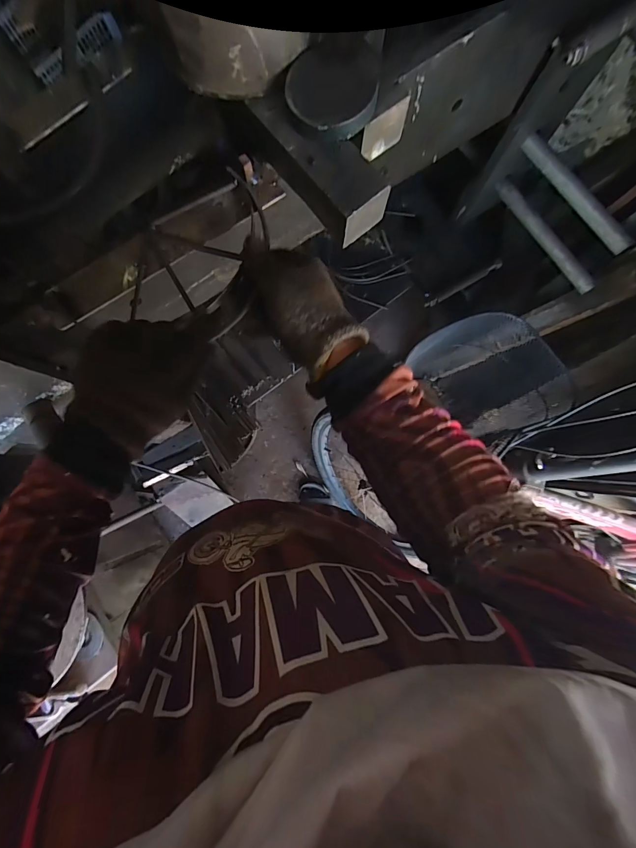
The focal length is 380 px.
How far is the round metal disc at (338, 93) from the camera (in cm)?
33.7
